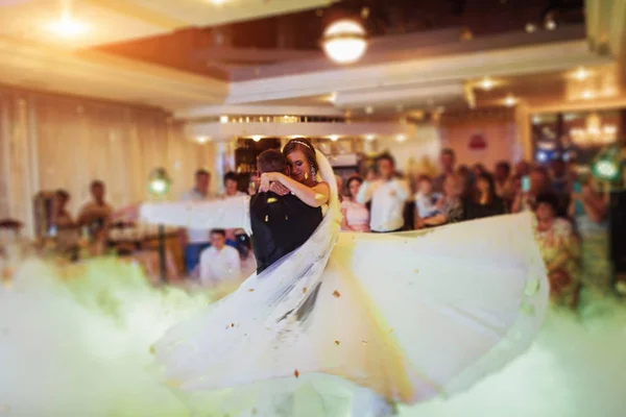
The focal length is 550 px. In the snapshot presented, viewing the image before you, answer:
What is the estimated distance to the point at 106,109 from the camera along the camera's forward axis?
559cm

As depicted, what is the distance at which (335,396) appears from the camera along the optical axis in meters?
1.44

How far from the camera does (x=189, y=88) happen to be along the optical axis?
2.29m

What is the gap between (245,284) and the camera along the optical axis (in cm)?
139

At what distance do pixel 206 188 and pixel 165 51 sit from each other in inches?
132

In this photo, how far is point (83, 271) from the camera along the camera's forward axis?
3871mm

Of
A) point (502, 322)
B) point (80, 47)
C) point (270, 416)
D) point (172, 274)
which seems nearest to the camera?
point (270, 416)

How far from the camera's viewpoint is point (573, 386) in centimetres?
175

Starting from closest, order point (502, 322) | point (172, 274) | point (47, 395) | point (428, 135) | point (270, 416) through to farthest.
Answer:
point (270, 416)
point (502, 322)
point (47, 395)
point (172, 274)
point (428, 135)

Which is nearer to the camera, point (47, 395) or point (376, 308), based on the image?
point (376, 308)

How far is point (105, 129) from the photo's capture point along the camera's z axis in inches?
225

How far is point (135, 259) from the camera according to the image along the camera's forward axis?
15.3 feet

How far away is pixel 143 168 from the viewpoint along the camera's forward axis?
236 inches

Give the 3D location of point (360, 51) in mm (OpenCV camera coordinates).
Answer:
(361, -1194, 4211)

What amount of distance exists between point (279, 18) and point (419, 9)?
179 cm

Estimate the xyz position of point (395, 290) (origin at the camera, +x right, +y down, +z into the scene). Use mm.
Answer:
(238, 235, 1590)

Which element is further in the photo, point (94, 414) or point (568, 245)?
point (568, 245)

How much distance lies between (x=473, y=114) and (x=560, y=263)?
15.7 ft

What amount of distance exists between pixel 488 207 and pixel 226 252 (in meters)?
0.95

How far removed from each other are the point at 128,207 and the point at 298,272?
3.50 ft

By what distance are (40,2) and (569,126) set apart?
7687mm

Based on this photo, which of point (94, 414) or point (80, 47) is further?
point (80, 47)

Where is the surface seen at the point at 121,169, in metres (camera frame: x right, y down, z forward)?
(-2.05, -0.42, 5.93)
